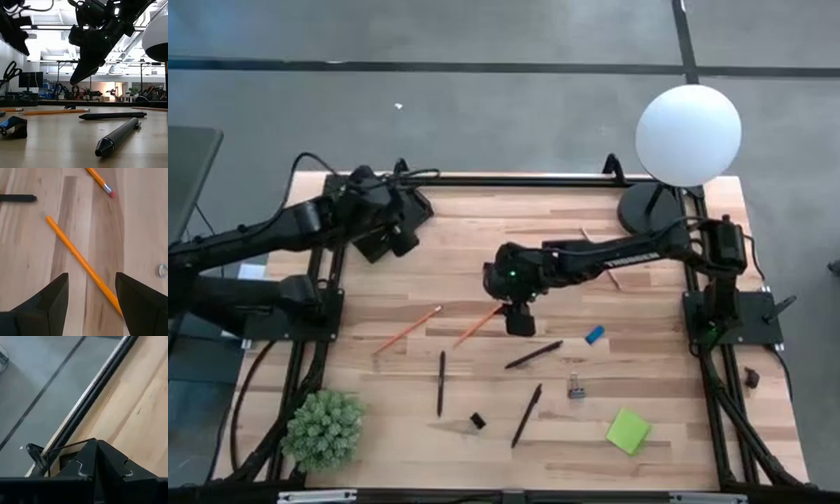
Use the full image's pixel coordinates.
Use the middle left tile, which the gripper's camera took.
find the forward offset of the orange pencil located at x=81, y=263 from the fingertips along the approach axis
6.9 cm
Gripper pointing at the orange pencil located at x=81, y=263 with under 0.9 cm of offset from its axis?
no
